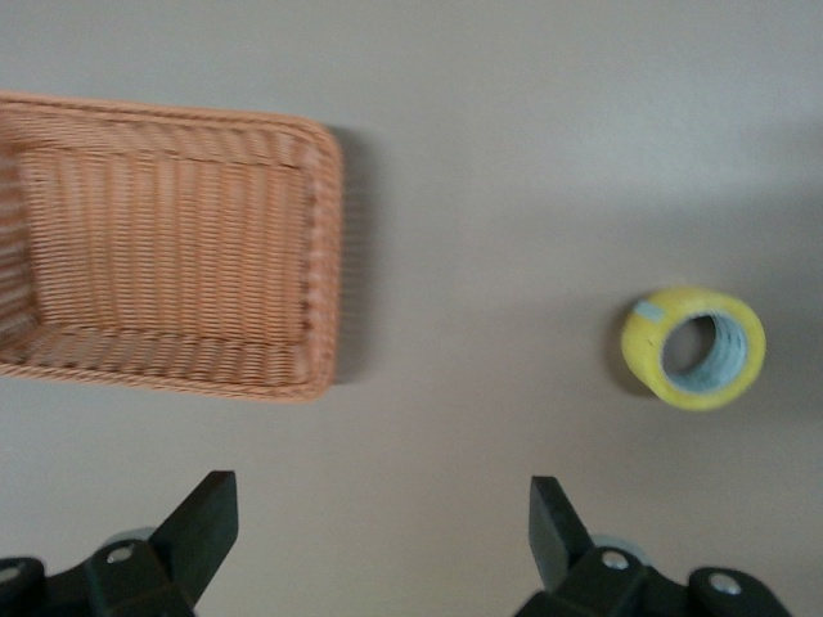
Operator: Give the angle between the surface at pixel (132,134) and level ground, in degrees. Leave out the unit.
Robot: 64
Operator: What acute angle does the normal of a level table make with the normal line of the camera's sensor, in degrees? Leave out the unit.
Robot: 13
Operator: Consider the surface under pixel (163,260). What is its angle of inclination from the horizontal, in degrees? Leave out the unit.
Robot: 1
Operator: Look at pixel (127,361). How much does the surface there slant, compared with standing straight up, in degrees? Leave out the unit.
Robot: 27
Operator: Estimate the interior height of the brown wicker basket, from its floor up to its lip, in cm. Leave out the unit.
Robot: 5.6
